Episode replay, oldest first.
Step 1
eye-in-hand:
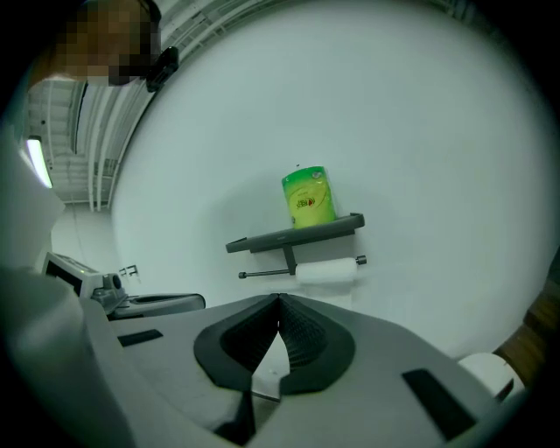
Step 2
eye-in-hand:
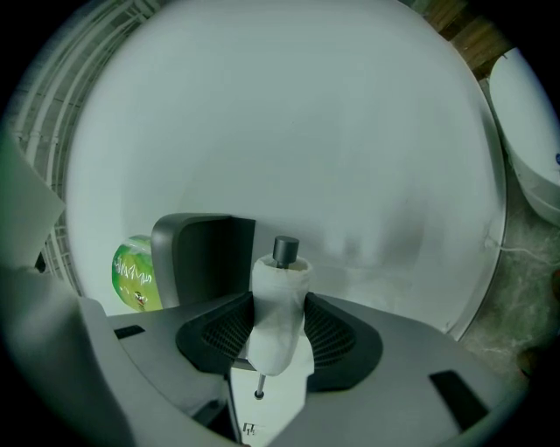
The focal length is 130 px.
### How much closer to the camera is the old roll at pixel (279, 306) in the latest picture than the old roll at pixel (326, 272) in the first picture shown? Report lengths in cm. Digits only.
14

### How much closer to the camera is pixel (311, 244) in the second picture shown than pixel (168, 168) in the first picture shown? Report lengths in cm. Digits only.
35

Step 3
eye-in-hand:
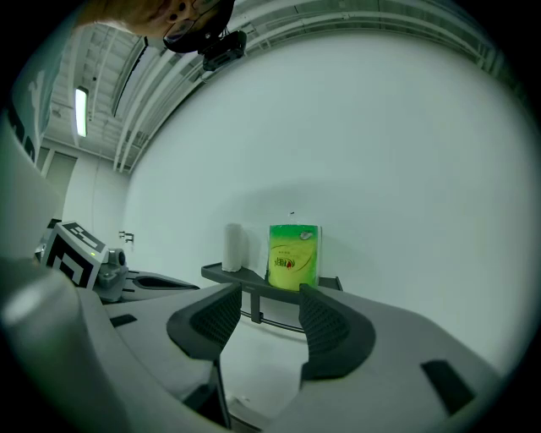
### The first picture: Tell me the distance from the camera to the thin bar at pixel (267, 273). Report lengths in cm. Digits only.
29

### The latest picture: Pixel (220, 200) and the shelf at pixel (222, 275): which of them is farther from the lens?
pixel (220, 200)

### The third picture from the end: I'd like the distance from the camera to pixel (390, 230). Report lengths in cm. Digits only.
24

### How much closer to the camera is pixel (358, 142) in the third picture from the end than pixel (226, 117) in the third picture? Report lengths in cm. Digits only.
20

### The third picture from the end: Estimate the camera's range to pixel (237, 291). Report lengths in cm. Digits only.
42

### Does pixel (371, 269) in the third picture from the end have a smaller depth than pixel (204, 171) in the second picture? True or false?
false

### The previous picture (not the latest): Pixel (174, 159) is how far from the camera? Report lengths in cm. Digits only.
13

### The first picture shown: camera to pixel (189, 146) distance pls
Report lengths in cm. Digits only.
43

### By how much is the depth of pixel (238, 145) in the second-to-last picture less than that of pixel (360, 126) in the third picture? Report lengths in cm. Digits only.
9

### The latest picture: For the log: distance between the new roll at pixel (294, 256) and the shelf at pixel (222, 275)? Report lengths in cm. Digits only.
15

